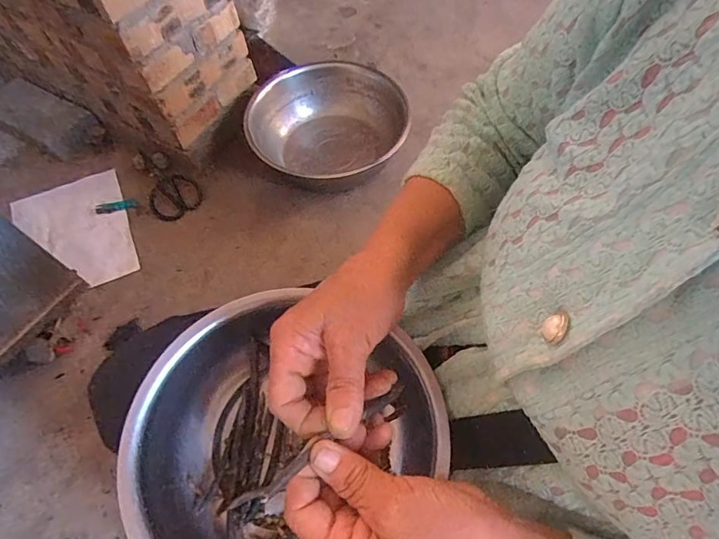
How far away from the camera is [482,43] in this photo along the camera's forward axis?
1170mm

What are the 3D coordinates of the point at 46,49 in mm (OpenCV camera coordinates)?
(-593, -420, 918)

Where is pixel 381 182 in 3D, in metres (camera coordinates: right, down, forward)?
(0.048, -0.182, 0.949)

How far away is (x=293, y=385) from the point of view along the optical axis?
0.877ft

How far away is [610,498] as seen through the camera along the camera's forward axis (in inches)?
8.72

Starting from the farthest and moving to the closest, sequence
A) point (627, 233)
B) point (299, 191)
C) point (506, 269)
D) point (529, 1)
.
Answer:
point (529, 1) > point (299, 191) > point (506, 269) > point (627, 233)

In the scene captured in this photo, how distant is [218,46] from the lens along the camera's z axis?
89.8 centimetres

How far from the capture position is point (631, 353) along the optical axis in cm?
19.4

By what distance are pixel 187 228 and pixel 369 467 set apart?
2.602 ft

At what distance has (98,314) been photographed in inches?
32.95

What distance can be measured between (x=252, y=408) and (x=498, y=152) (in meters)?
0.275

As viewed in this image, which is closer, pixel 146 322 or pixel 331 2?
pixel 146 322

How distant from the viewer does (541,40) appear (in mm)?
289

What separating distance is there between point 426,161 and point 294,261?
561 millimetres

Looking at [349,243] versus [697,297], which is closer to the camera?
[697,297]

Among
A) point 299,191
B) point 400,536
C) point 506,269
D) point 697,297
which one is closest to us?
point 697,297

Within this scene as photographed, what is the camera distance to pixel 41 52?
0.941 metres

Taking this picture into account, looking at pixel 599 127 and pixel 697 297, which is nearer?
pixel 697 297

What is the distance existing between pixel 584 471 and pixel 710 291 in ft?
0.383

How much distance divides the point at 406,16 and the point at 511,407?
4.142ft

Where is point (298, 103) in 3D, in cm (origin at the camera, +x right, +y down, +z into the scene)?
(-13.3, -37.1, 102.8)

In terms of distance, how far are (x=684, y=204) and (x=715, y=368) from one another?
6.5 cm

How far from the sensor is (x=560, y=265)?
0.227m
